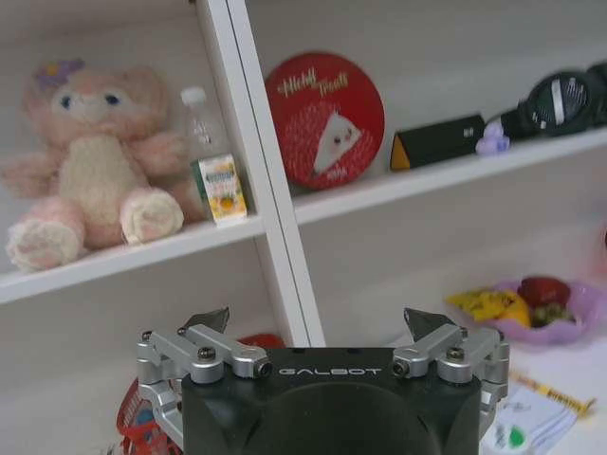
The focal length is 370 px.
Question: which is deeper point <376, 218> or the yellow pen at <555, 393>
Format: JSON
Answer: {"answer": "point <376, 218>"}

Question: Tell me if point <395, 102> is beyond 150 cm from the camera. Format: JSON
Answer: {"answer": false}

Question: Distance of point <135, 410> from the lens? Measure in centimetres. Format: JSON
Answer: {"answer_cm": 55.2}

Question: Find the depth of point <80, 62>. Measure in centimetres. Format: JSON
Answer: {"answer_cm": 52.9}

